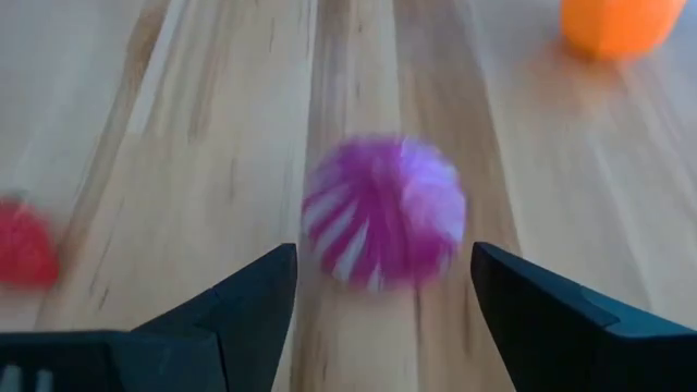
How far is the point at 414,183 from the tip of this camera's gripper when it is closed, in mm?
26

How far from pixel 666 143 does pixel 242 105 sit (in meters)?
0.199

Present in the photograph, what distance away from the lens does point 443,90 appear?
17.5 cm

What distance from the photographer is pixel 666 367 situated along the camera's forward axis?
0.047 m

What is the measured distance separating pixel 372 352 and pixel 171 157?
12.1 cm

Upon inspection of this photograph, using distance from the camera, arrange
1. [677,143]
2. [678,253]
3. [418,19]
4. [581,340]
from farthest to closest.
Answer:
[418,19], [677,143], [678,253], [581,340]

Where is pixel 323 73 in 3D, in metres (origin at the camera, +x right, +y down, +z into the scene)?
(-0.018, -0.064, 0.181)

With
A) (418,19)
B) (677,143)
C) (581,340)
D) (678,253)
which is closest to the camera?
(581,340)

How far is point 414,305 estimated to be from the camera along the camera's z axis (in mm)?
131

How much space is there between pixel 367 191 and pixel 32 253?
0.407 feet

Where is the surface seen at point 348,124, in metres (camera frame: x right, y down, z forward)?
(-0.004, -0.035, 0.167)

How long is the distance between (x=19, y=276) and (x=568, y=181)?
0.714 ft

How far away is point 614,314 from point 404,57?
0.156 meters

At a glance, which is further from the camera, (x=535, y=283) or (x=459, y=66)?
(x=459, y=66)

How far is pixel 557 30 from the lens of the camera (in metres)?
0.193

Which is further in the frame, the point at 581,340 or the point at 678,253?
the point at 678,253

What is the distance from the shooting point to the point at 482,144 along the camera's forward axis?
162 millimetres

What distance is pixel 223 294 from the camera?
0.239 ft

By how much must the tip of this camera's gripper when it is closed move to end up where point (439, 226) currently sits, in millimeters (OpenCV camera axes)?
(16, -10, 5)

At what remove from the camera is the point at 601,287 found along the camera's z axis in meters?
0.133

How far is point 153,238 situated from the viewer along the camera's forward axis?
14.4cm

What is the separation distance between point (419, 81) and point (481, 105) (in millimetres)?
33

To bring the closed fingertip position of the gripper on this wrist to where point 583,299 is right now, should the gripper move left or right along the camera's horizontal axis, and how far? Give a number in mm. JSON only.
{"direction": "right", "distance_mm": 34}

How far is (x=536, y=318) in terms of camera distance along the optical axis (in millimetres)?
74

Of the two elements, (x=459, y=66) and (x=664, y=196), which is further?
(x=459, y=66)

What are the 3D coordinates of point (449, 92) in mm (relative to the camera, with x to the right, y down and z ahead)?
(46, -52, 175)

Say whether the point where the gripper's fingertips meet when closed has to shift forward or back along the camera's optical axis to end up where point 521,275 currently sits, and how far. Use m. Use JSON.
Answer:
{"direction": "back", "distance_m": 0.028}
